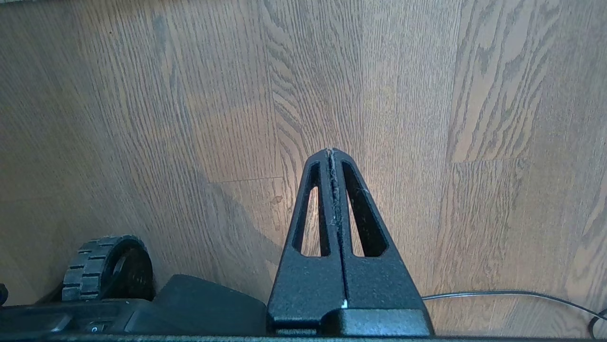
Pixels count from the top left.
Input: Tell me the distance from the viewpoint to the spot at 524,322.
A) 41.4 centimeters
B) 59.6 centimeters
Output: B
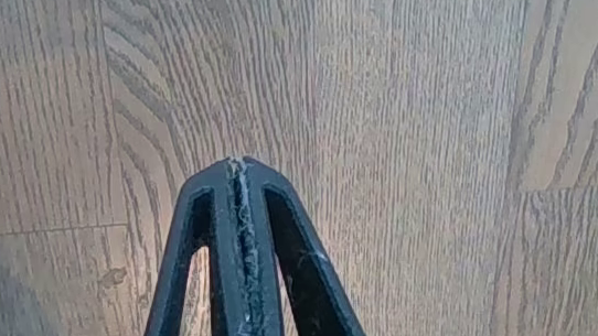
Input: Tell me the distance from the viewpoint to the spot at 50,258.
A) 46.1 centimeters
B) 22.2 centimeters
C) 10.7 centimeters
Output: A
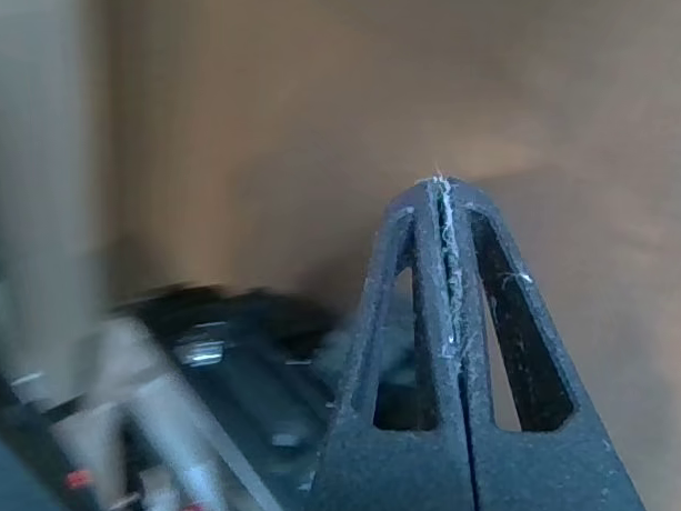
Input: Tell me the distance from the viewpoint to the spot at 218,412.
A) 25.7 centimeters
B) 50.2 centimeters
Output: B
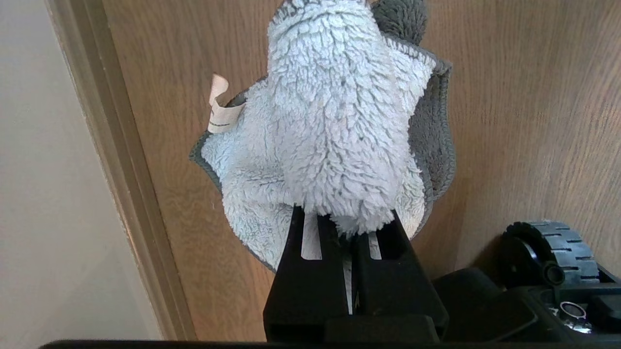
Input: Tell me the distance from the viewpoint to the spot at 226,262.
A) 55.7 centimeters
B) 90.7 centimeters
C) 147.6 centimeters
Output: A
